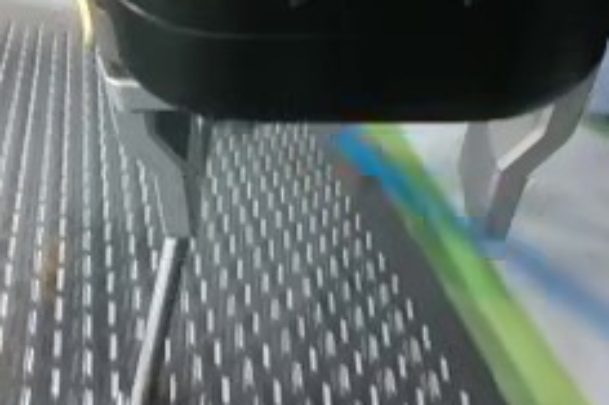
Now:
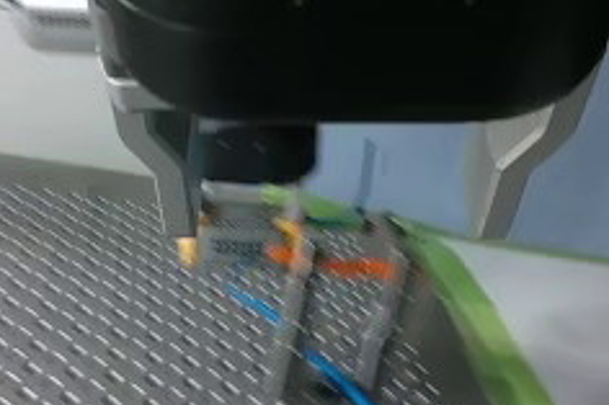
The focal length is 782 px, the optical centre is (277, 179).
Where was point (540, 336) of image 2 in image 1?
[447, 155]
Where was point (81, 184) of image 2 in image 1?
out of view
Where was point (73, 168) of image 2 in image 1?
out of view
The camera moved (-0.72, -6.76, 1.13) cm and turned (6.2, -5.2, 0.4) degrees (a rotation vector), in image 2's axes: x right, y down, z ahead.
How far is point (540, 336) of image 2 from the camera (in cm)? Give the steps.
Match in image 1: (447, 155)
Lens distortion: small
Corrected for the turn = (447, 155) rotated by (-6.2, 5.2, -0.4) degrees = (524, 239)
Disparity in y = 239 - 336 = -97 px
Pixels from centre = 239 - 179 = 60 px
Depth = (focal length · move down - pixels from centre · move ahead) / disparity = (782 · (-6.76) - 60 · 1.13) / (-97) = (-5286.32 - 67.8) / (-97) = -5354.12 / (-97) = 55.2 cm
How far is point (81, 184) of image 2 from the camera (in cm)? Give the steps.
Match in image 1: out of view, so can't triangulate
Depth by eye ≈ 61.9 cm
